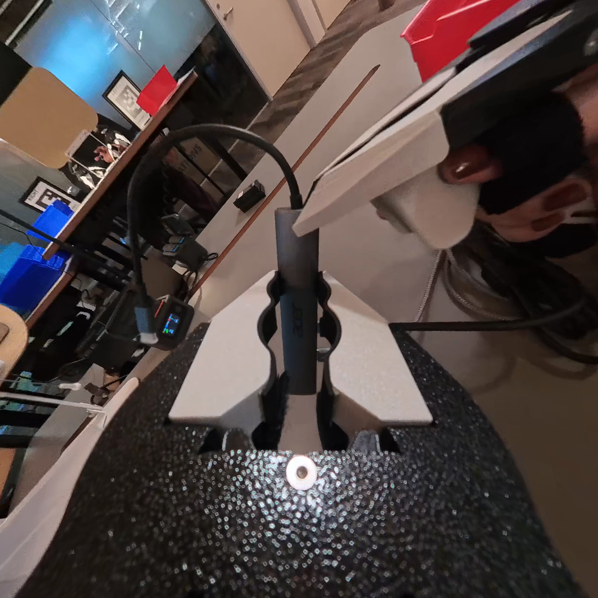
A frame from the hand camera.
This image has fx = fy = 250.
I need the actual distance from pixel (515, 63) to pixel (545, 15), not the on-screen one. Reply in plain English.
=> About 4.3 centimeters, straight-line.
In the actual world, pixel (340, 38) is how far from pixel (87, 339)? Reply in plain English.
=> Somewhere around 415.5 centimeters.
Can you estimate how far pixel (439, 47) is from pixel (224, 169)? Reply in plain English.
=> 352.6 centimeters or so.
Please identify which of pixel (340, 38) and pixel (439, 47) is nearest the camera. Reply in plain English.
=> Pixel (439, 47) is nearer.
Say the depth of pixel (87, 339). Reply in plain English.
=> 51.2 centimeters from the camera.
